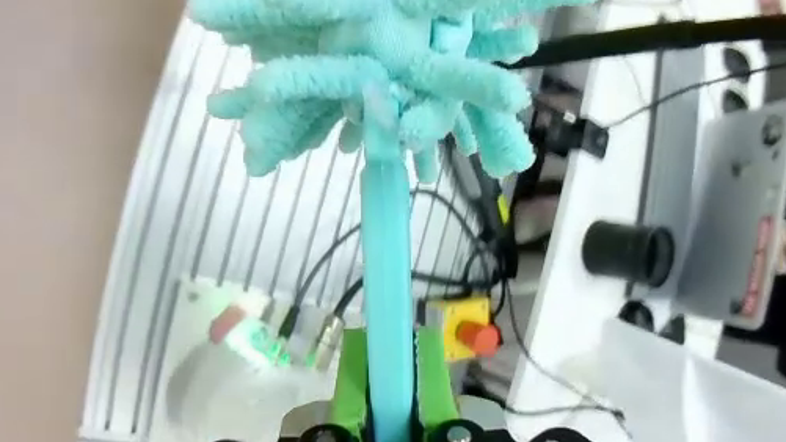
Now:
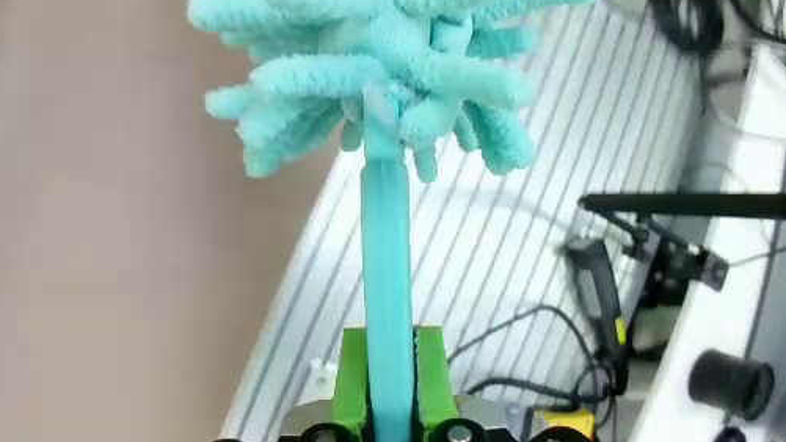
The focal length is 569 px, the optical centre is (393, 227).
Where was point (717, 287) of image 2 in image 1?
[599, 155]
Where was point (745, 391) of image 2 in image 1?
[646, 257]
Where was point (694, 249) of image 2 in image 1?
[570, 117]
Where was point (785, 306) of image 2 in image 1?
[673, 172]
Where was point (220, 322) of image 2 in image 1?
[63, 235]
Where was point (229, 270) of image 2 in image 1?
[66, 174]
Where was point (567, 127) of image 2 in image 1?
hidden
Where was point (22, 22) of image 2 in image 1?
out of view
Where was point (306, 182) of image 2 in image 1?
[141, 64]
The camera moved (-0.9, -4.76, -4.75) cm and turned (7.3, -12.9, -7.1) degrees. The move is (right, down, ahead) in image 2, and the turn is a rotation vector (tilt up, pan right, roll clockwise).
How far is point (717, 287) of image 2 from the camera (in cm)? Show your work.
Same point in image 1: (599, 155)
Lens distortion: too large to triangulate
Estimated depth ≈ 69.0 cm
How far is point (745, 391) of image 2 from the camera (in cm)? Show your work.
Same point in image 1: (646, 257)
Lens distortion: too large to triangulate
Estimated depth ≈ 62.0 cm
